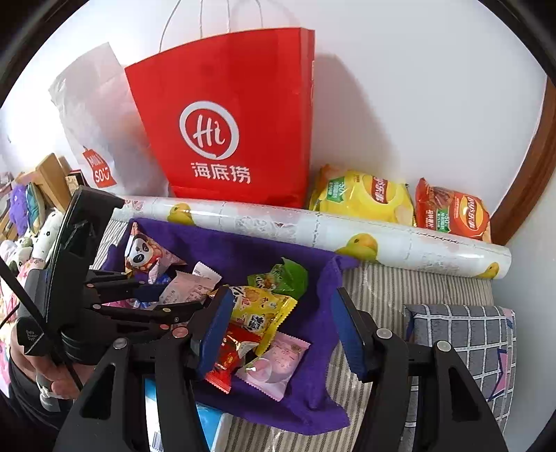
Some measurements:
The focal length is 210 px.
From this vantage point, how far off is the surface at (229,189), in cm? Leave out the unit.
29.8
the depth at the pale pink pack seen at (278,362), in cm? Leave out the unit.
19.1
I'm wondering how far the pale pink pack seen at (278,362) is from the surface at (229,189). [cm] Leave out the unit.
23.5
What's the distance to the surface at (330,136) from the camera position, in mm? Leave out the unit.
322
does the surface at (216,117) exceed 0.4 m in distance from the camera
No.
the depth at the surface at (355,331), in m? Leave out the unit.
0.078
